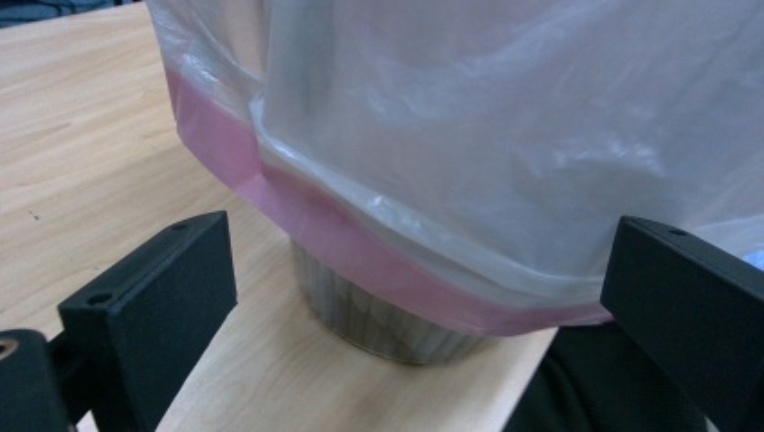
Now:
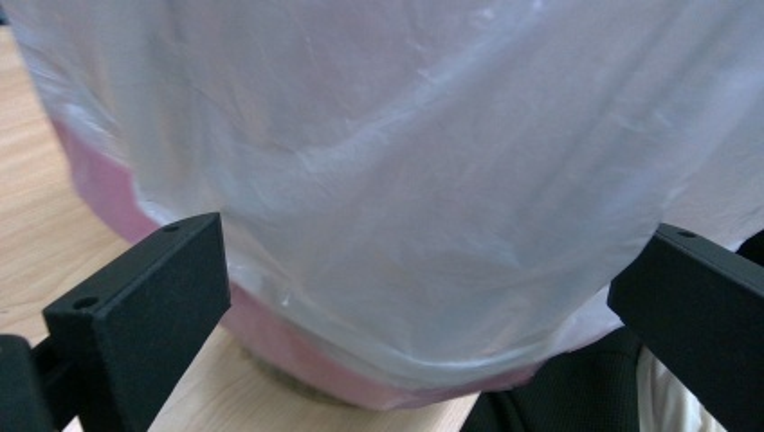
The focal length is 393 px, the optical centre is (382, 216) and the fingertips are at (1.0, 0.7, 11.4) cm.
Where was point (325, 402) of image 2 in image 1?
[391, 360]
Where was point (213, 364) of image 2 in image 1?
[284, 321]
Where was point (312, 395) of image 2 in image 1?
[380, 352]
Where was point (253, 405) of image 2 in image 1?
[323, 361]
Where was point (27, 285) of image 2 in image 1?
[114, 246]
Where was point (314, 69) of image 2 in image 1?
out of view
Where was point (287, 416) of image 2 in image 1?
[356, 372]
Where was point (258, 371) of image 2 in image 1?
[326, 330]
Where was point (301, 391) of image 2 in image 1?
[369, 349]
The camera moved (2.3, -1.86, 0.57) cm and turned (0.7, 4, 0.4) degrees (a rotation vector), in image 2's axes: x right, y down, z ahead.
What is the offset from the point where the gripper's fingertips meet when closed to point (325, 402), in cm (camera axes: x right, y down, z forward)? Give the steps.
In image 1: (391, 360)
Lens distortion: small
Corrected for the turn = (391, 360) rotated by (-0.7, -4, -0.4) degrees = (365, 366)
Parallax in x = 365 - 325 = 40 px
Pixels from centre = 365 - 382 = -17 px
Depth = (focal length · move right - pixels from centre · move ahead) / parallax = (393 · 2.3 - (-17) · 0.57) / 40 = (903.9 - (-9.69)) / 40 = 913.59 / 40 = 22.8 cm
Right of the camera = (x - centre x) · depth / focal length = (325 - 382) · 22.8 / 393 = -3.3 cm
Down from the camera = (y - centre y) · depth / focal length = (402 - 216) · 22.8 / 393 = 10.8 cm
Offset = (right, down, depth) - fingertips = (-3.3, 10.8, 22.8) - (1.0, 0.7, 11.4) = (-4.3, 10.1, 11.4) cm
Between the fingers? no
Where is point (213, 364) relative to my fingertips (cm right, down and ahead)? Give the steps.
In image 1: (284, 321)
Lens distortion: small
Corrected for the turn = (284, 321) rotated by (-0.7, -4, -0.4) degrees = (255, 329)
Parallax in x = 255 - 213 = 42 px
Pixels from centre = 255 - 382 = -127 px
Depth = (focal length · move right - pixels from centre · move ahead) / parallax = (393 · 2.3 - (-127) · 0.57) / 42 = (903.9 - (-72.39)) / 42 = 976.29 / 42 = 23.2 cm
Right of the camera = (x - centre x) · depth / focal length = (213 - 382) · 23.2 / 393 = -10.0 cm
Down from the camera = (y - centre y) · depth / focal length = (364 - 216) · 23.2 / 393 = 8.7 cm
Offset = (right, down, depth) - fingertips = (-10.0, 8.7, 23.2) - (1.0, 0.7, 11.4) = (-11.0, 8.0, 11.8) cm
Between the fingers? no
